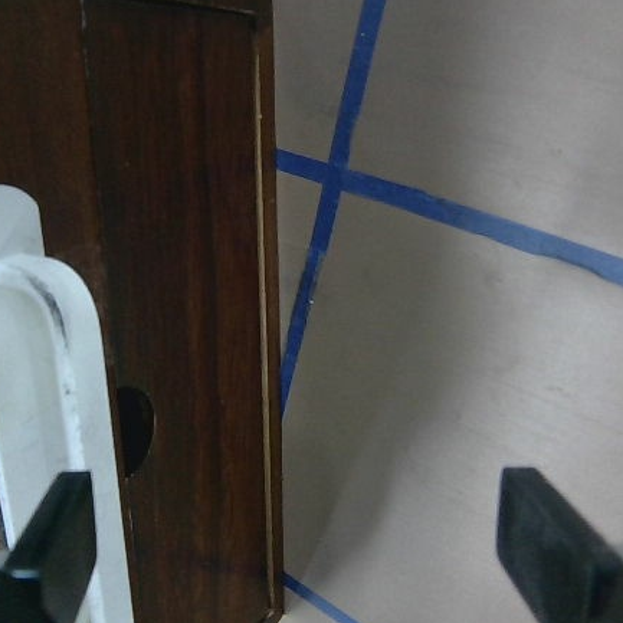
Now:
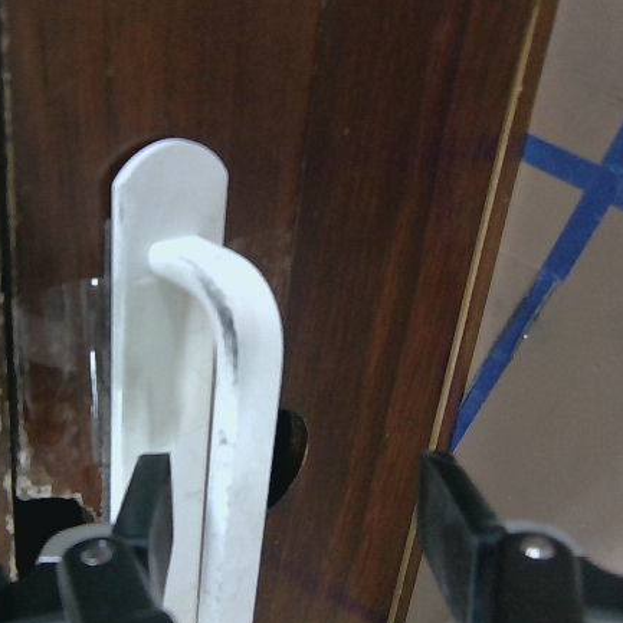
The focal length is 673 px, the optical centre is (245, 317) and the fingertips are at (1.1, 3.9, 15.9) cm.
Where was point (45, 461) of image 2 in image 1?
out of view
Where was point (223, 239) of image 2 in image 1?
[45, 254]
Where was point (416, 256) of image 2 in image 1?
[209, 253]
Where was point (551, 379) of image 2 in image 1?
[337, 329]
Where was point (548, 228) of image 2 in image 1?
[306, 215]
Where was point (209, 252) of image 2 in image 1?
[33, 260]
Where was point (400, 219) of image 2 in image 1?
[188, 226]
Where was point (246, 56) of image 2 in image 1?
[36, 120]
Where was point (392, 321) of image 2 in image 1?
[202, 306]
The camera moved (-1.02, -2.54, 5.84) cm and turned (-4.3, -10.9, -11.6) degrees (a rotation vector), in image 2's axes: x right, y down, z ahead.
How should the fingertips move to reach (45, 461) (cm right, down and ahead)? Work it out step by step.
Match in image 1: out of view, so can't triangulate
Depth ≈ 15.0 cm
Right of the camera = (x − centre x) × depth / focal length = (45 − 245) × 15.0 / 673 = -4.5 cm
Down from the camera = (y − centre y) × depth / focal length = (461 − 317) × 15.0 / 673 = 3.2 cm
Offset = (right, down, depth) − fingertips = (-4.5, 3.2, 15.0) − (1.1, 3.9, 15.9) = (-5.6, -0.7, -0.9) cm
If I closed now, would that point be between the fingertips? no
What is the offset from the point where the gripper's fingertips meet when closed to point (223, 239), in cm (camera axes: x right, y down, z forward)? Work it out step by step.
Match in image 1: (45, 254)
Lens distortion: small
Without the rotation = (45, 254) rotated by (4.3, 10.9, 11.6) degrees = (197, 180)
Disparity in y = 180 − 239 = -59 px
Pixels from centre = 180 − 317 = -137 px
Depth = (focal length × move down − pixels from centre × move ahead) / disparity = (673 × (-2.54) − (-137) × 5.84) / (-59) = (-1709.42 − (-800.08)) / (-59) = -909.34 / (-59) = 15.4 cm
Right of the camera = (x − centre x) × depth / focal length = (223 − 245) × 15.4 / 673 = -0.5 cm
Down from the camera = (y − centre y) × depth / focal length = (239 − 317) × 15.4 / 673 = -1.8 cm
Offset = (right, down, depth) − fingertips = (-0.5, -1.8, 15.4) − (1.1, 3.9, 15.9) = (-1.6, -5.7, -0.5) cm
If I closed now, would that point be between the fingertips? no
